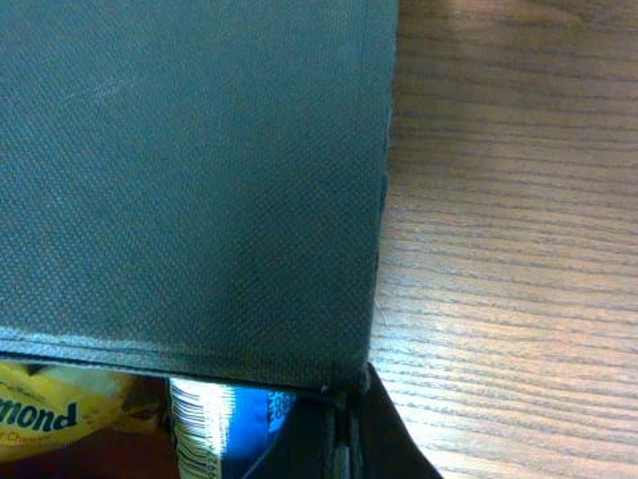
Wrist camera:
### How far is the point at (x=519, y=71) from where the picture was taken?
5.2 inches

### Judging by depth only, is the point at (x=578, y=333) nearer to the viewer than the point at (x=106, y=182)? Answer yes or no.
no

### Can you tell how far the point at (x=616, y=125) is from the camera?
5.2 inches

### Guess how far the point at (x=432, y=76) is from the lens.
5.3 inches

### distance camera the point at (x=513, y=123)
5.3 inches

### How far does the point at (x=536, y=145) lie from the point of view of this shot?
5.3 inches

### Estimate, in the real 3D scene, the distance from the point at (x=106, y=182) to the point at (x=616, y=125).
5.7 inches

